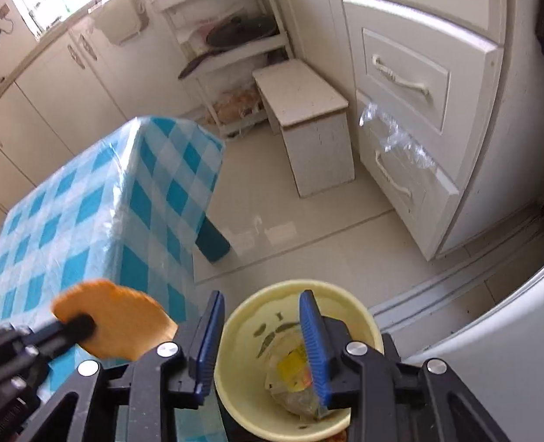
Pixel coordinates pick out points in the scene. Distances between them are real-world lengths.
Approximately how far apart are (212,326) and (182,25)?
110.5 centimetres

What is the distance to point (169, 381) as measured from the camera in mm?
63

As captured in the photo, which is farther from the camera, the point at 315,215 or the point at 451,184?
the point at 315,215

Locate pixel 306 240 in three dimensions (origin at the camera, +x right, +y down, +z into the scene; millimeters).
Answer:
(90, 50, 690)

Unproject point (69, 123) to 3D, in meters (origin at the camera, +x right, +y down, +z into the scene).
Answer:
(-0.944, -0.478, 0.934)

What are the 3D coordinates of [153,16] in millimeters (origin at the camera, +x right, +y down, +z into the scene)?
(-441, -793, 729)

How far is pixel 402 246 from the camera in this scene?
609 millimetres

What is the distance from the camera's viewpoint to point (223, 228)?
2.565ft

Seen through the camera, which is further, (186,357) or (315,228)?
(315,228)

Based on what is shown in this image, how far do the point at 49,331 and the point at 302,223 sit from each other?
2.133 feet

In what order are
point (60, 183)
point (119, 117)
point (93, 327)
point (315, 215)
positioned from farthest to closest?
point (119, 117)
point (315, 215)
point (60, 183)
point (93, 327)

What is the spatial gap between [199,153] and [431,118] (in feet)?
1.57

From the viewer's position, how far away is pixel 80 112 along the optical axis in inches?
36.27

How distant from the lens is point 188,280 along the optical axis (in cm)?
45.4

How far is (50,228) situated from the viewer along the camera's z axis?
1.077 ft

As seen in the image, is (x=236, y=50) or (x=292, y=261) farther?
(x=236, y=50)

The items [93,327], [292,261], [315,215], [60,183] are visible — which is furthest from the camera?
[315,215]

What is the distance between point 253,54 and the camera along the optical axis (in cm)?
78.3

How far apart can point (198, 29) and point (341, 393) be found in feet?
3.57

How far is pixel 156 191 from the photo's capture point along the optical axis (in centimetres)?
42.1

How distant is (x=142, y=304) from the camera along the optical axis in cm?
14.9

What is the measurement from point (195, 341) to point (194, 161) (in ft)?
1.77

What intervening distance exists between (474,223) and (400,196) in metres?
0.17
